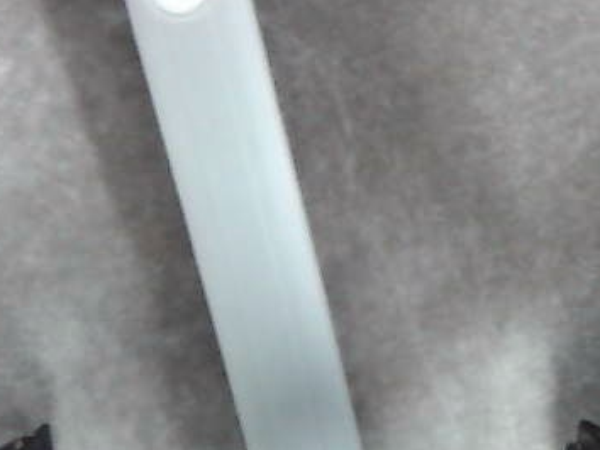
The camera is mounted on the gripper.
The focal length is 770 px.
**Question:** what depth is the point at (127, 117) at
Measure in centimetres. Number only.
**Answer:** 14.0

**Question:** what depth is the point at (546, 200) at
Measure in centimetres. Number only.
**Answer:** 13.9

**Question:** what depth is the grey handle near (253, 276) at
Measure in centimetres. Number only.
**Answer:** 12.2

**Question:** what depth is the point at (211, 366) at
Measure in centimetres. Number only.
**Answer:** 13.6

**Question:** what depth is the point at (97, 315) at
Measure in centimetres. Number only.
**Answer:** 13.7

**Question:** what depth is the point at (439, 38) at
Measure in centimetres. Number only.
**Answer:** 14.3

